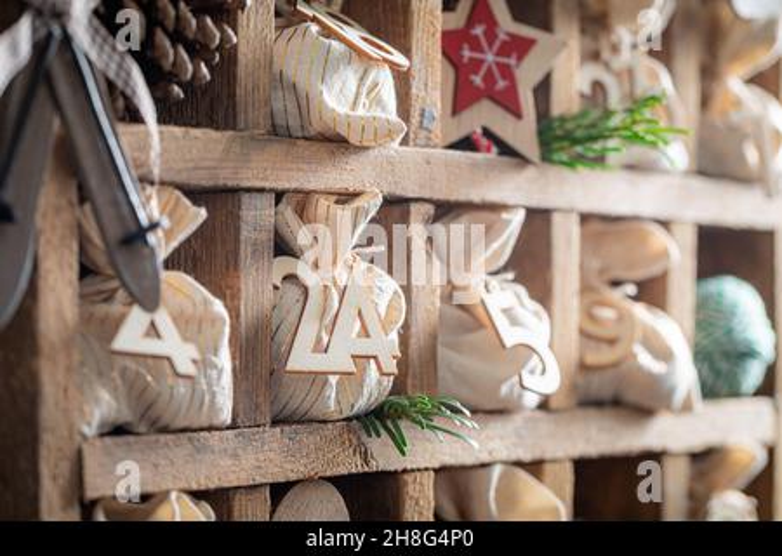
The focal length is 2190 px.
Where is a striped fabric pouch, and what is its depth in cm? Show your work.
Pixel: (331, 91)
Endpoints: (275, 52), (400, 138)
Size in the image = √((400 − 275)² + (138 − 52)²) = 152 px
True size ≈ 8.4 cm
Depth = focal length × true size / size in the image = 2190 × 8.4 / 152 = 121.0 cm
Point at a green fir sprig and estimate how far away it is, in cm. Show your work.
Pixel: (603, 134)
Endpoints: (541, 146), (685, 129)
Size in the image = √((685 − 541)² + (146 − 129)²) = 145 px
True size ≈ 9.0 cm
Depth = focal length × true size / size in the image = 2190 × 9.0 / 145 = 135.9 cm
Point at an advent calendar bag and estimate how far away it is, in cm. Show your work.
Pixel: (152, 344)
Endpoints: (146, 190), (160, 430)
Size in the image = √((160 − 146)² + (430 − 190)²) = 240 px
True size ≈ 12.6 cm
Depth = focal length × true size / size in the image = 2190 × 12.6 / 240 = 115.0 cm
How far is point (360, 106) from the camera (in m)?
1.225
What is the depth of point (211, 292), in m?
1.198
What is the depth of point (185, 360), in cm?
114.5
